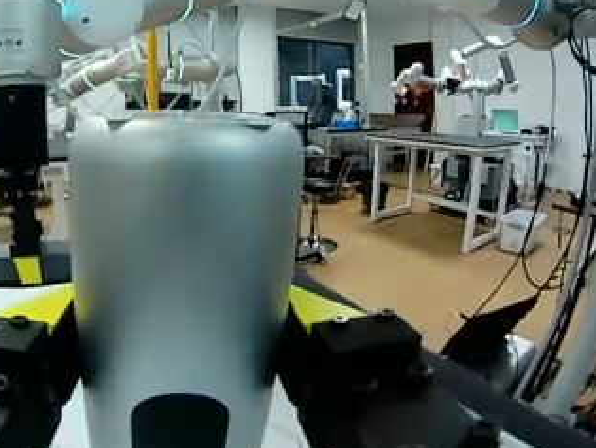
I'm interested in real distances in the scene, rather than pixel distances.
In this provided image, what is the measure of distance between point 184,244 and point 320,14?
628.0 centimetres

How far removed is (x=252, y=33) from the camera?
5029 millimetres

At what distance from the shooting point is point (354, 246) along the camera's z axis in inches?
117.91

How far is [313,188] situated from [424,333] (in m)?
1.362

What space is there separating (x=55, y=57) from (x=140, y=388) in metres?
0.332

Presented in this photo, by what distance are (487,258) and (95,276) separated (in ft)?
9.820

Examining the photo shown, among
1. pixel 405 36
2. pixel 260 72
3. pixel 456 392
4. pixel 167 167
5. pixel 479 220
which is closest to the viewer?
pixel 167 167

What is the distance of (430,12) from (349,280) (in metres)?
5.307

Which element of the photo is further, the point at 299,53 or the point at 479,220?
the point at 299,53

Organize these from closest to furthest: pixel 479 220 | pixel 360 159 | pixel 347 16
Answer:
pixel 479 220 → pixel 347 16 → pixel 360 159

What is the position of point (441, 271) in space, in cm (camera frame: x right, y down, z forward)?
(95.9, 33.8, 252.4)

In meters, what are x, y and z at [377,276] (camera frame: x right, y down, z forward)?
(0.505, 0.338, 2.470)

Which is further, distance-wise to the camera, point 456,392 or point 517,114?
point 517,114

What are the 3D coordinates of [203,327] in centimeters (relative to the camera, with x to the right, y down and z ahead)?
(-1.8, 2.2, 7.8)

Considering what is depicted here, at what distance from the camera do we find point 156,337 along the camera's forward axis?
2.99 inches

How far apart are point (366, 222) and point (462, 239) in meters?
0.901

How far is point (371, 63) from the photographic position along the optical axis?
19.716ft

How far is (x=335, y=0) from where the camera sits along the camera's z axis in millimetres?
5234

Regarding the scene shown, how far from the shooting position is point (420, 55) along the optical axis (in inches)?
233.94

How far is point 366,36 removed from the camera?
14.551 feet

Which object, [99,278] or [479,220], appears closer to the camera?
[99,278]

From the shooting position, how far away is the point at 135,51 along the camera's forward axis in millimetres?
1358

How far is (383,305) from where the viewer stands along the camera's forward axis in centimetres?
211.5
